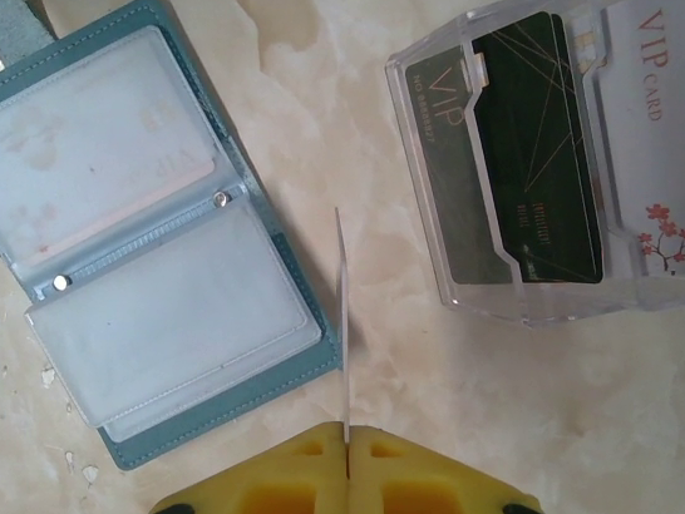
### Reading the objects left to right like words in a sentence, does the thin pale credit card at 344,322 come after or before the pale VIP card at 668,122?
before

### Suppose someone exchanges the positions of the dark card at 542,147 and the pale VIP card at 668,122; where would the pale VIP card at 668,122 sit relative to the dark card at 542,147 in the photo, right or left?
left

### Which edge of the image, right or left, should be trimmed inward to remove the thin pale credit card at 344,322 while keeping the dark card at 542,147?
left

